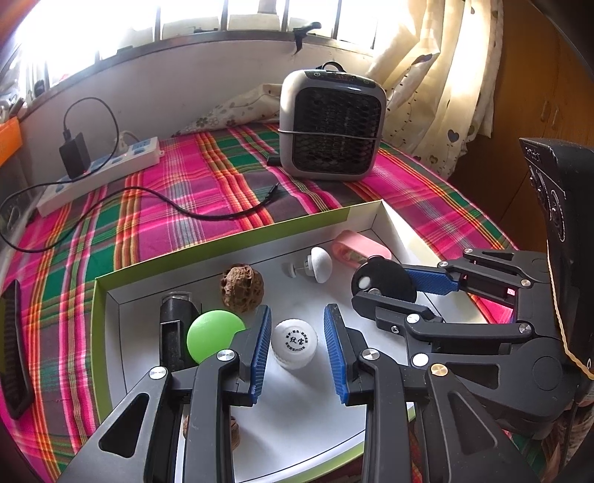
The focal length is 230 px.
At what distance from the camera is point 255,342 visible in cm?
8.7

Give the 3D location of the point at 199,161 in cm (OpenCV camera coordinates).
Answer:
(-14.0, -13.2, 29.2)

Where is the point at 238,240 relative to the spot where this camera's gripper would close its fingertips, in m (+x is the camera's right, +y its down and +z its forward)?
(-0.039, -0.043, 0.021)

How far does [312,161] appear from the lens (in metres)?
0.241

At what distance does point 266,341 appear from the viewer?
0.100 metres

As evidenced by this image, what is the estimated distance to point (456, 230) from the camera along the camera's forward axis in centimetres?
23.7

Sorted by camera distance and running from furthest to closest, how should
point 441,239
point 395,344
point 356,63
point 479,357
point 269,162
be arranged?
point 356,63 → point 269,162 → point 441,239 → point 395,344 → point 479,357

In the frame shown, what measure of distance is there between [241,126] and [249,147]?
4.52 inches

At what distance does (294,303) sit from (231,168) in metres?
0.207

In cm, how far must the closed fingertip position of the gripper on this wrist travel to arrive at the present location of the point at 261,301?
3.4

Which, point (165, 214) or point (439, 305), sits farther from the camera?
point (165, 214)

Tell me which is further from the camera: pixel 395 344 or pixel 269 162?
pixel 269 162

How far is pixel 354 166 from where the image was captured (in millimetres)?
246

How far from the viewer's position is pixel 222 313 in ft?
0.377

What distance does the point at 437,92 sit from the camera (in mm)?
461

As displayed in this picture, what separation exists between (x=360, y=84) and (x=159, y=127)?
403 millimetres

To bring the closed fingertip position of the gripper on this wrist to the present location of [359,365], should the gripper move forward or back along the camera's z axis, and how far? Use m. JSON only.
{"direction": "back", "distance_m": 0.056}

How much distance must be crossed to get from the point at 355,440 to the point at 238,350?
0.299 ft

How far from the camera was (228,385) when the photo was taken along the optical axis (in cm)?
6.6

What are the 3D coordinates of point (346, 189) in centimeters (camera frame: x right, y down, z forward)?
(6.0, -7.5, 26.3)

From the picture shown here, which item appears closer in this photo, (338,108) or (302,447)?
(302,447)

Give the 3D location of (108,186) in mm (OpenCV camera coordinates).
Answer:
(-282, -99, 245)

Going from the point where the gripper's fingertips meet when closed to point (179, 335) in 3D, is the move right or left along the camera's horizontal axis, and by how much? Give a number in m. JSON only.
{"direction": "left", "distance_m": 0.064}

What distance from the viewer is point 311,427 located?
0.102 meters

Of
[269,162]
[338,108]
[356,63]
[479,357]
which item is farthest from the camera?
[356,63]

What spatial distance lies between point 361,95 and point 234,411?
28.5 cm

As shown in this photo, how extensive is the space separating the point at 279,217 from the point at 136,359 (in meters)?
0.172
